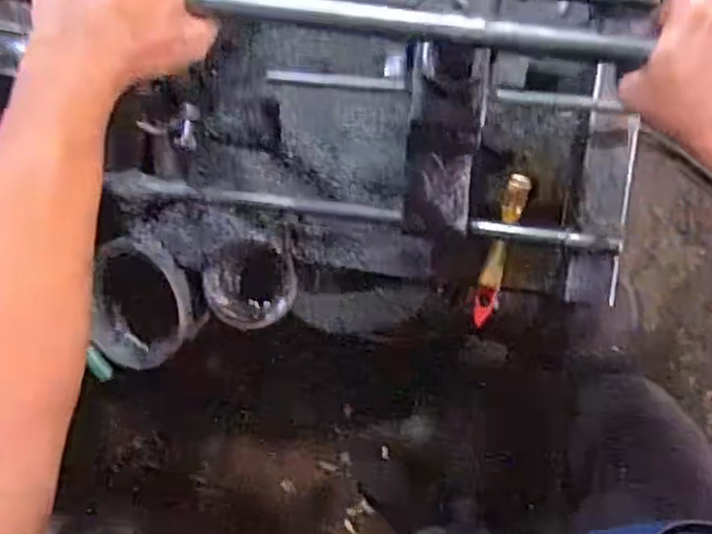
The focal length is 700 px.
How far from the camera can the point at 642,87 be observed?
1.333 ft

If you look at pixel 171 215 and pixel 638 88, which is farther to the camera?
pixel 171 215

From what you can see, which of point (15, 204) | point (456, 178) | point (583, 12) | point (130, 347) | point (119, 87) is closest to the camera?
point (15, 204)

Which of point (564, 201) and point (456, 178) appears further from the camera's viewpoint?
point (564, 201)

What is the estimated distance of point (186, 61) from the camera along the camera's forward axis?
42.5 cm

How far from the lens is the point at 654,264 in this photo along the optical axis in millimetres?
1267

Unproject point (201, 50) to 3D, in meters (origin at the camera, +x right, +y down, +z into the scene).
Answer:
(-0.095, -0.134, 0.436)

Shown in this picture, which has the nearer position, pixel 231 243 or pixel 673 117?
pixel 673 117

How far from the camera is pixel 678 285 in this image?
125.7 cm

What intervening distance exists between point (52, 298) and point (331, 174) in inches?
31.61

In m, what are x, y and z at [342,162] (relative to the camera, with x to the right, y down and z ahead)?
(-0.022, -0.162, 1.085)

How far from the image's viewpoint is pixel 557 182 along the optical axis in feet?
2.158

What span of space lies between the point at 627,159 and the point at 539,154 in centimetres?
8.9

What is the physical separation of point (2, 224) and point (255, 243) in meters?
0.366

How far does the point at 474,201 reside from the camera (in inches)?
26.10

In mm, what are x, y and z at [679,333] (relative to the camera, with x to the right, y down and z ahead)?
(585, 120, 1266)

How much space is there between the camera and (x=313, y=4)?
1.435ft

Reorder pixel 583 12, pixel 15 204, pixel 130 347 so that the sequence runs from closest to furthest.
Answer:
pixel 15 204
pixel 583 12
pixel 130 347

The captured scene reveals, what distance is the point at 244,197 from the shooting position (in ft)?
2.165

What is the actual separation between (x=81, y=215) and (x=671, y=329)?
46.11 inches

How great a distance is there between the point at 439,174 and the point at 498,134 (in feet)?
0.362

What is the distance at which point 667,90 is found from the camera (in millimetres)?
399

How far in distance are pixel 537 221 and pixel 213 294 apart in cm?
31.8
